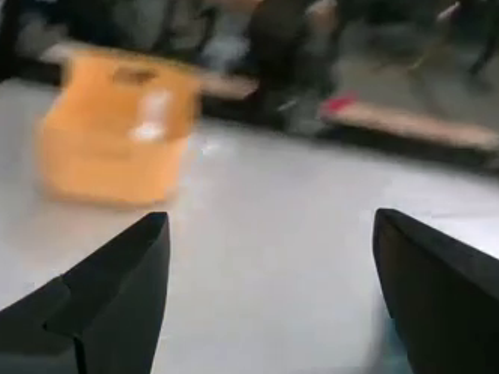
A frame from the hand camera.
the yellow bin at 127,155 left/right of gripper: Left.
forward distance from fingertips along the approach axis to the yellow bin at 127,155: 11.8in.
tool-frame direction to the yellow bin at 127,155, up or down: Down.
